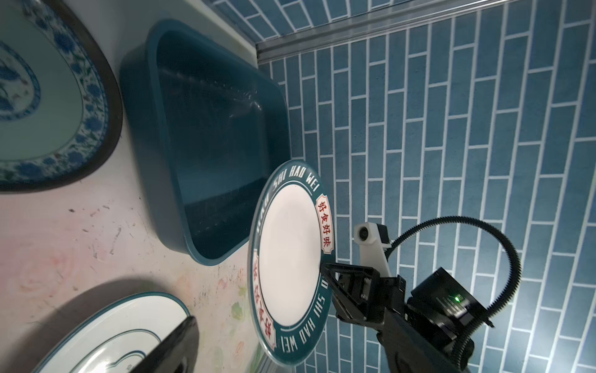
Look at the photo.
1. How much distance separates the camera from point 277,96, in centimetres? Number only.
46.0
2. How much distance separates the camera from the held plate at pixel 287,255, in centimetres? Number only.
21.4
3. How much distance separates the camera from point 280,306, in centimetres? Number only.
19.6
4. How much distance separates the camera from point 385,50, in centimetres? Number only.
47.1
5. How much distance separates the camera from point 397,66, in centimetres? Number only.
47.0
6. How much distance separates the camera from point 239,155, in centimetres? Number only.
42.3
